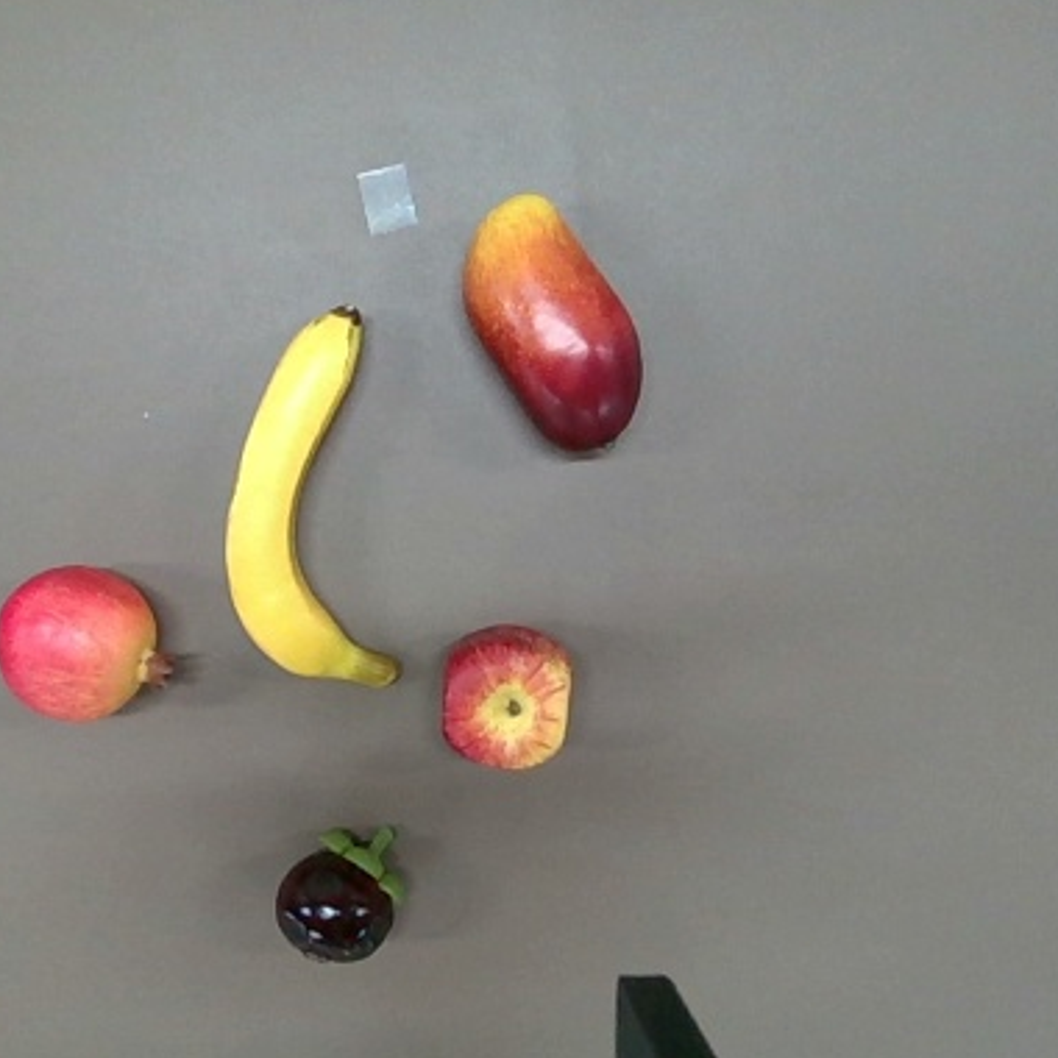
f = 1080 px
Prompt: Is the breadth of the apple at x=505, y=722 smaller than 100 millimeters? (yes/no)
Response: yes

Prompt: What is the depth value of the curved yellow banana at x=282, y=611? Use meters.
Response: about 0.536 meters

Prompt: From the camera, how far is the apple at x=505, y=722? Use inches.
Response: about 19.9 inches

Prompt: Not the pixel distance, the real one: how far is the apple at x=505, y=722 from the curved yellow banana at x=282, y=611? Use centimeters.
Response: about 12.2 centimeters

